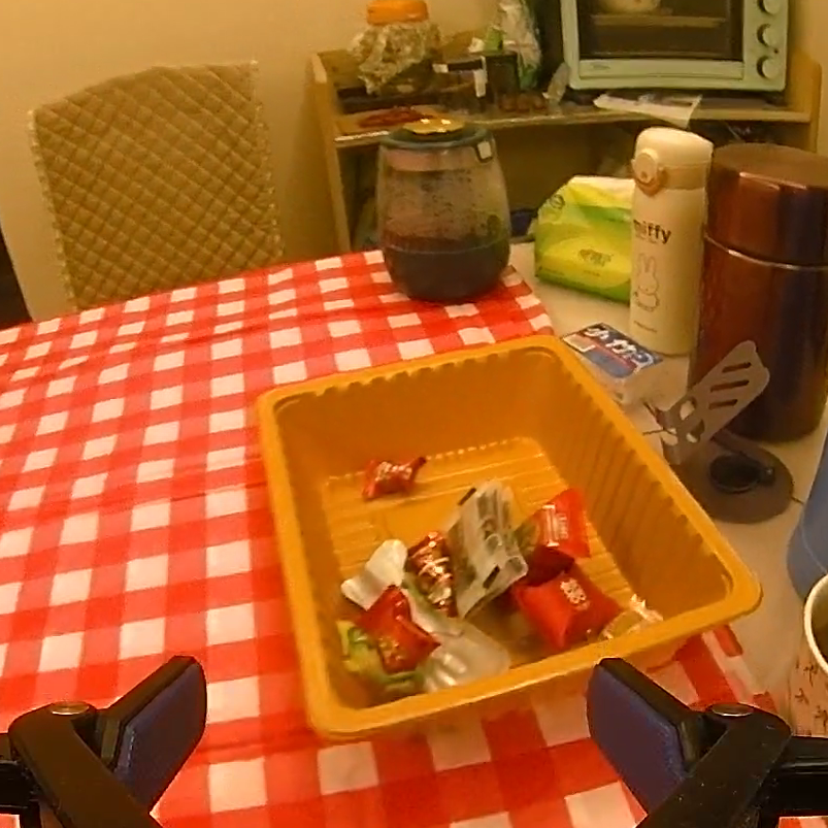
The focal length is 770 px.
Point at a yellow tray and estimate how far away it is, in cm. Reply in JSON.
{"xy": [516, 411], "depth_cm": 52.8}
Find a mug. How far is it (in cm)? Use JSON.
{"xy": [825, 696], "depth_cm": 28.8}
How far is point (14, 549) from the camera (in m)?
0.499
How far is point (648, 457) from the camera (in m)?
0.410
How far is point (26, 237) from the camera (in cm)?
146.3
